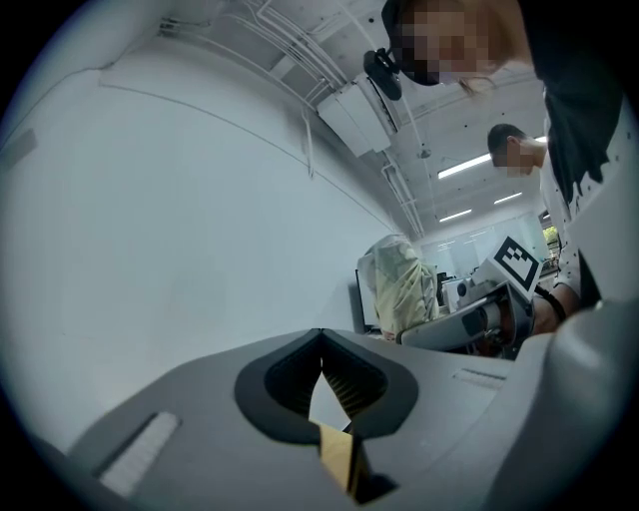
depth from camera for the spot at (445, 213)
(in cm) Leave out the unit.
473.1
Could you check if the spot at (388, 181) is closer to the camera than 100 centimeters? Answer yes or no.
No
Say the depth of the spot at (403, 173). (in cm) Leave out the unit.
332.3
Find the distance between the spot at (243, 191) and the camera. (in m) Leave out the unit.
0.678
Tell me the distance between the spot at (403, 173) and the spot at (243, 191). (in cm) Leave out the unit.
408.4
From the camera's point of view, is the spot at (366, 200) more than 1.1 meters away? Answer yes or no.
Yes
